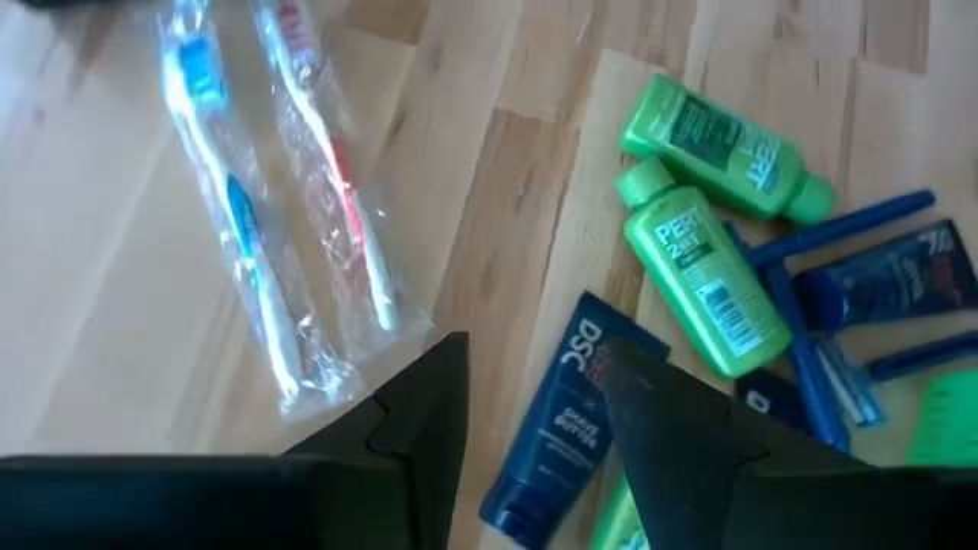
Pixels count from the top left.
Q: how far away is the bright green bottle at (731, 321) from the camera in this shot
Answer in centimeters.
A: 19.9 cm
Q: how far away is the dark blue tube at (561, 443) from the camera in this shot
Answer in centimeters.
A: 18.5 cm
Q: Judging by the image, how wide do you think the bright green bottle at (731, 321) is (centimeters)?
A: 3.7 cm
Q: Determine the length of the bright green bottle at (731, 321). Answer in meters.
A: 0.096 m
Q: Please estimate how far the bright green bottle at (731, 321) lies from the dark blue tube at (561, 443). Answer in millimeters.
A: 84 mm
